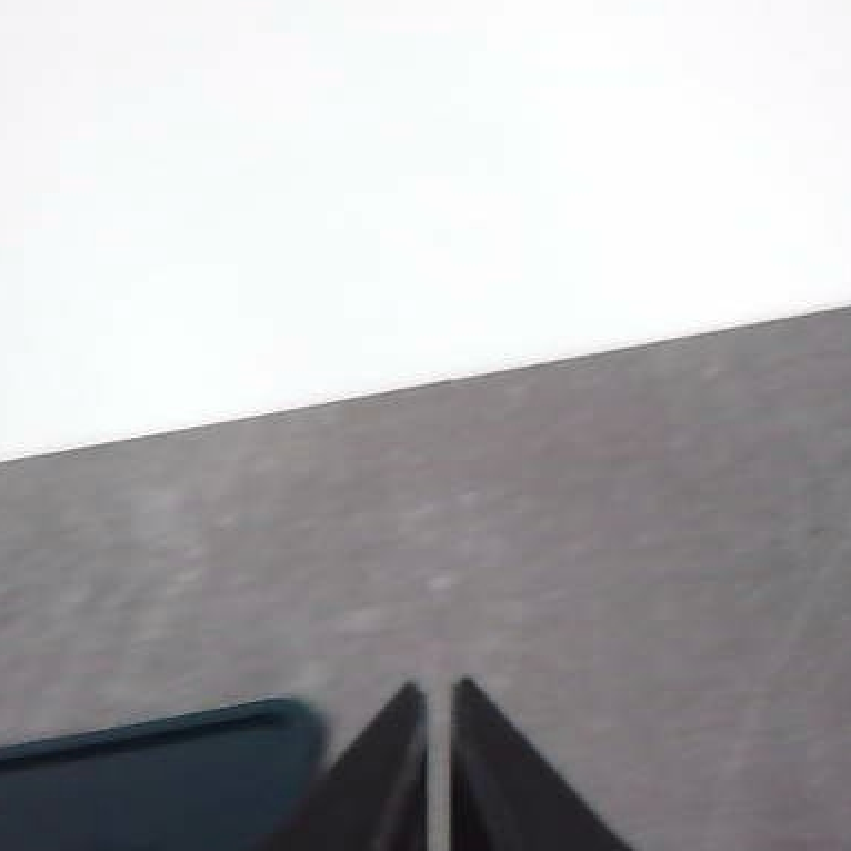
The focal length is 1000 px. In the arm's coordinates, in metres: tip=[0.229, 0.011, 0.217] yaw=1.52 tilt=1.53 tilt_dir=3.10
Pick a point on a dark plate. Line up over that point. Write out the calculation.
Dark plate: at (38, 832)
Spot straight below the gripper: below the image
Error right in the image ~ -0.211 m
Error up in the image ~ 0.215 m
Image right, in the arm's axes = (cos(yaw), sin(yaw)) = (cos(1.52), sin(1.52)) = (0.051, 0.999)
Image up, in the arm's axes = (-sin(yaw), cos(yaw)) = (-0.999, 0.051)
Move = error right * image right + error up * image up = -0.211 * (0.051, 0.999) + 0.215 * (-0.999, 0.051) = (-0.226, -0.200) m
Goal = tip + move = (0.229, 0.011) + (-0.226, -0.200) = (0.003, -0.189) m
Distance to move = sqrt((-0.226)**2 + (-0.200)**2) = 0.302 m
Lined up before moving (within 0.02 m)? 0.302 >= 0.02, so no
